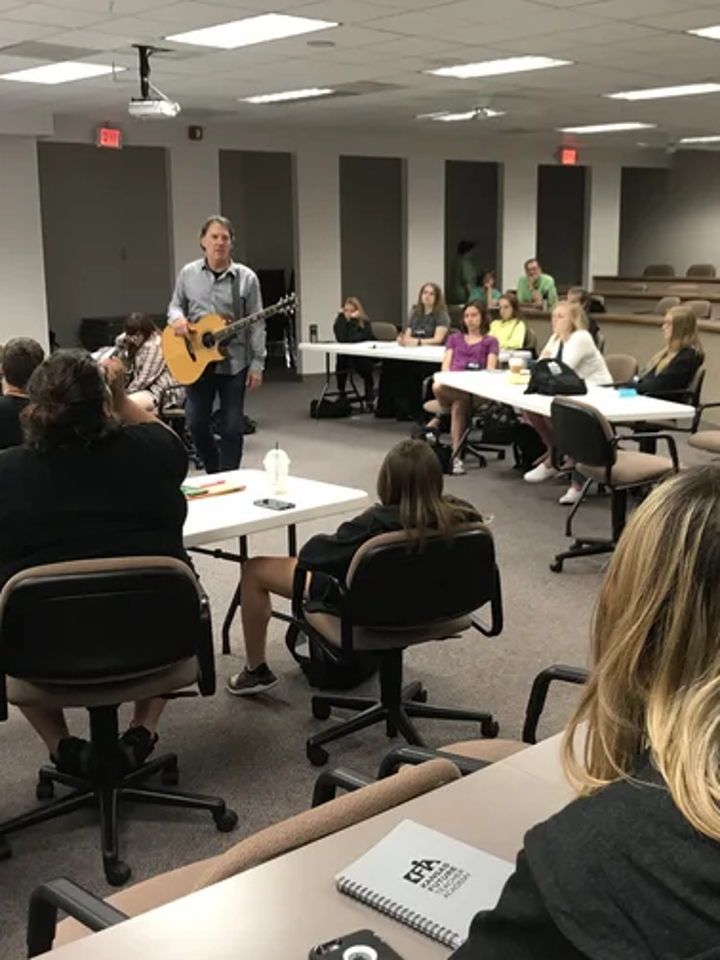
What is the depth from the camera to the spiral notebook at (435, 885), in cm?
146.4
